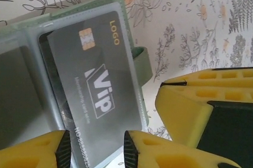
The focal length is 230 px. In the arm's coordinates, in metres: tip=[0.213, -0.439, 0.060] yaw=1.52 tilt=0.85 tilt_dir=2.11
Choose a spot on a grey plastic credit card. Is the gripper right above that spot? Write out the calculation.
Grey plastic credit card: at (94, 86)
Going straight down, the gripper lands at: (53, 123)
Offset right in the picture ≈ 0.026 m
Offset up in the picture ≈ 0.016 m
Picture right, in the arm's axes = (cos(yaw), sin(yaw)) = (cos(1.52), sin(1.52)) = (0.051, 0.999)
Picture up, in the arm's axes = (-sin(yaw), cos(yaw)) = (-0.999, 0.051)
Move = offset right * picture right + offset up * picture up = 0.026 * (0.051, 0.999) + 0.016 * (-0.999, 0.051) = (-0.015, 0.027) m
Target = tip + move = (0.213, -0.439) + (-0.015, 0.027) = (0.198, -0.412) m
Length of the move = sqrt((-0.015)^2 + 0.027^2) = 0.031 m
Lined up (within 0.02 m)? 0.031 >= 0.02, so no
